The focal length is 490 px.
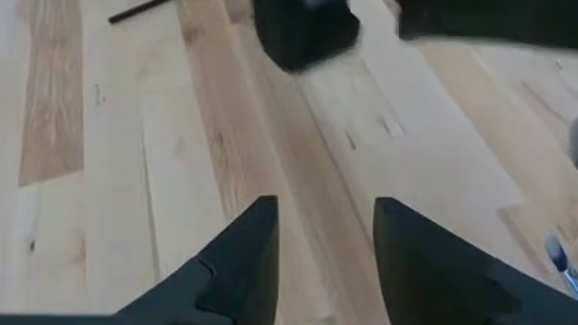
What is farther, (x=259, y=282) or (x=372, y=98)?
(x=372, y=98)

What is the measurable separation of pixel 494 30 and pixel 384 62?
0.23 meters

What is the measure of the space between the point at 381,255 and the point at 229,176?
225 mm

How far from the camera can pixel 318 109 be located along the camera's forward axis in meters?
0.34

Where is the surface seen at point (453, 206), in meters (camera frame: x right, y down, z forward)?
(0.097, 0.026, 0.292)

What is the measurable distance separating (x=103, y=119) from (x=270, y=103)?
12.5cm

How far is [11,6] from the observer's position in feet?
1.49

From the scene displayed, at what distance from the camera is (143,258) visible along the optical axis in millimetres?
289

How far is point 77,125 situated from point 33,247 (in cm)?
9.8

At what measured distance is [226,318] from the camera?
0.191 ft

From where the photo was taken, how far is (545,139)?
31.4 centimetres

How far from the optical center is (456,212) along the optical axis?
0.29 meters

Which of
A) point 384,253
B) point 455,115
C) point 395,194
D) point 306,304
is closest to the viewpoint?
point 384,253

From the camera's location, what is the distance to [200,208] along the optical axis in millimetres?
306

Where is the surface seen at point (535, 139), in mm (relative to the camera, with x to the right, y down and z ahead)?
(158, -15, 315)

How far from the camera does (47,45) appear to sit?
0.41 metres

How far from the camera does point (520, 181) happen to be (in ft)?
0.98

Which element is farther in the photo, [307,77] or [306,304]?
[307,77]

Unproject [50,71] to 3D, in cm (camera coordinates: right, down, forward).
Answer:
(-19.8, -7.5, 39.5)

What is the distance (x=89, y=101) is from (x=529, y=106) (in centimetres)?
31.8

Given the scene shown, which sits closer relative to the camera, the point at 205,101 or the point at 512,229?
the point at 512,229

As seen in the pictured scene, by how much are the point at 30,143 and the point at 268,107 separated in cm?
17.5

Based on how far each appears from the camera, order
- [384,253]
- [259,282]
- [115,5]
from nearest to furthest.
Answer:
[259,282]
[384,253]
[115,5]
